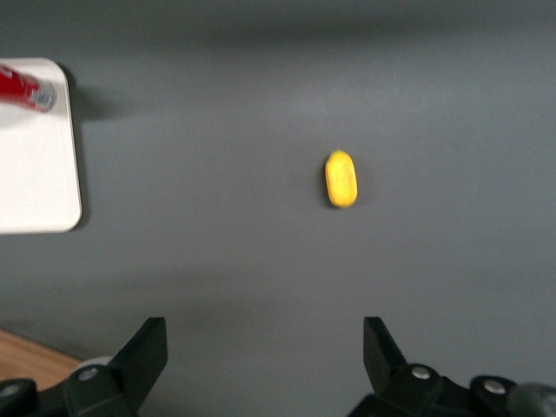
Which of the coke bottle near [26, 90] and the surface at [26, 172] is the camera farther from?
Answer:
the surface at [26, 172]
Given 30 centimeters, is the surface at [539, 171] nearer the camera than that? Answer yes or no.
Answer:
no
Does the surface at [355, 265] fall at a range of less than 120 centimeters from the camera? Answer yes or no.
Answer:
yes
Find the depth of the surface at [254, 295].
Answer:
56.6 centimeters
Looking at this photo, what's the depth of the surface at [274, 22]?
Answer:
51.2 centimeters
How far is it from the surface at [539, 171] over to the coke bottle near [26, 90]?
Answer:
79.3 centimeters
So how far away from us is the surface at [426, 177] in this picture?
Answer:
55.2 centimeters
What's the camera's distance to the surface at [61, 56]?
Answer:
50.6 centimeters
